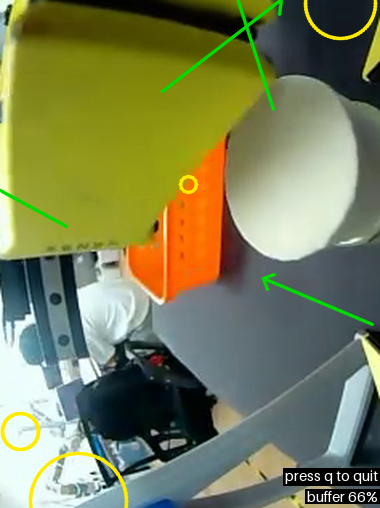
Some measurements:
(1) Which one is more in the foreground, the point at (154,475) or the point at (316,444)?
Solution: The point at (154,475)
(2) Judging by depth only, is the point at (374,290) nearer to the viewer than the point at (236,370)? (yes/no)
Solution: Yes
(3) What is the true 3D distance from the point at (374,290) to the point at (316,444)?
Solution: 20.9 centimetres
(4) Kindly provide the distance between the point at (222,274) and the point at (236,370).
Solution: 13.9 centimetres
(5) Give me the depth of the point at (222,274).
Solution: 46.4 centimetres
